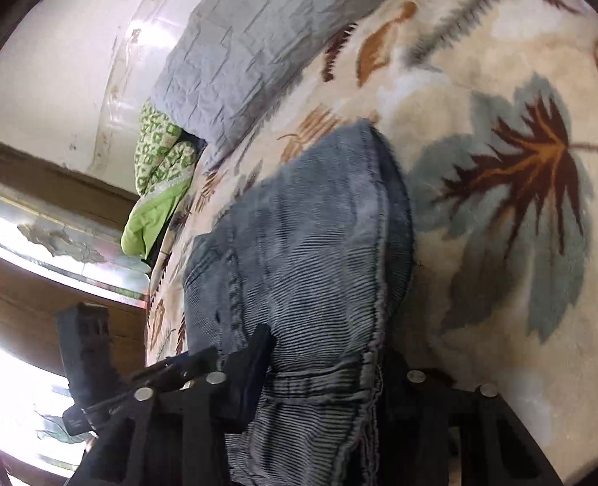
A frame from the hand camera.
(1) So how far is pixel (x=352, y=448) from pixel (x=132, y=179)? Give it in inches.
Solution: Roughly 61.7 inches.
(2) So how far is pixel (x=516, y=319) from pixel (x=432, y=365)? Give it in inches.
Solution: Roughly 1.7 inches.
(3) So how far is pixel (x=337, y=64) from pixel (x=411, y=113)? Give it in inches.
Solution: Roughly 10.1 inches.
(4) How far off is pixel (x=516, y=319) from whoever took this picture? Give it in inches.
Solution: Roughly 2.8 inches.
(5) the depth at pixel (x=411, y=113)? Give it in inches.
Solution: Roughly 4.9 inches.
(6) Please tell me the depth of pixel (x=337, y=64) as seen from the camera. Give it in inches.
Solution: Roughly 11.9 inches.
